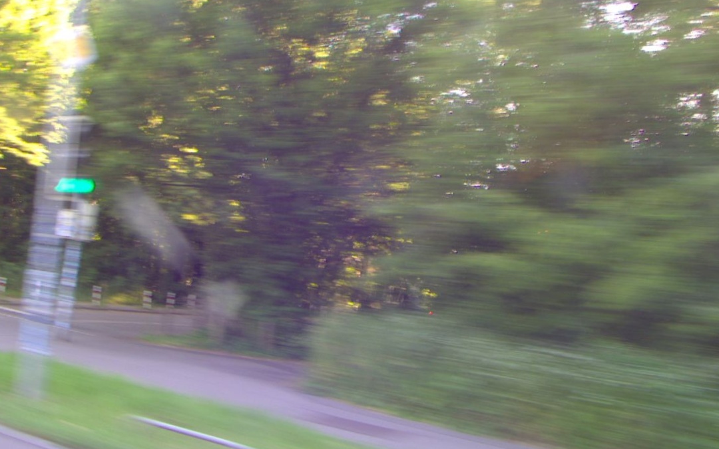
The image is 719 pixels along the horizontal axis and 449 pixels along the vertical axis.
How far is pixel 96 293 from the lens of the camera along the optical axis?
2728 cm

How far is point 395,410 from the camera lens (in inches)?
374

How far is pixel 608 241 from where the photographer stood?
27.8 ft

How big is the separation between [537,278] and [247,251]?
437 inches

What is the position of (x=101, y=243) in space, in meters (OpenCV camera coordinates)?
(-12.84, 0.86, 31.88)

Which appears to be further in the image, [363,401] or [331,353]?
[331,353]

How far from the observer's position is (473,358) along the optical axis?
30.6 feet

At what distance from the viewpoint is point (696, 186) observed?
9244 mm

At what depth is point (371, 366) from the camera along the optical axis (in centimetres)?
988

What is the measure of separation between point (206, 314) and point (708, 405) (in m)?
12.0

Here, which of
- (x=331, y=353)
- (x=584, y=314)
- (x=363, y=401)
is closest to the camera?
(x=584, y=314)

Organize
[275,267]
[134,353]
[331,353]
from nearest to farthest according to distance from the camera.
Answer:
1. [331,353]
2. [134,353]
3. [275,267]

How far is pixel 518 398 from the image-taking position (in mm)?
8835

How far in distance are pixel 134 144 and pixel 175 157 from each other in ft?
10.5

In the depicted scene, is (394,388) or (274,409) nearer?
(274,409)

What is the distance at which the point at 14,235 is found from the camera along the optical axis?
37398 millimetres

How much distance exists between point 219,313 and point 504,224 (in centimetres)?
940

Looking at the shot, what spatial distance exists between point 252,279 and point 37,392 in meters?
10.1

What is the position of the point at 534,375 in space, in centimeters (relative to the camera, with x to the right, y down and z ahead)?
(235, 197, 893)

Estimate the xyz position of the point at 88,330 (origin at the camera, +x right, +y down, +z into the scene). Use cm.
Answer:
(-738, 275, 1713)

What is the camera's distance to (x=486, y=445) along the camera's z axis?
8071mm

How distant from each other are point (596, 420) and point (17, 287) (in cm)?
2292

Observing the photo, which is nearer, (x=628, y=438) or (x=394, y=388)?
(x=628, y=438)
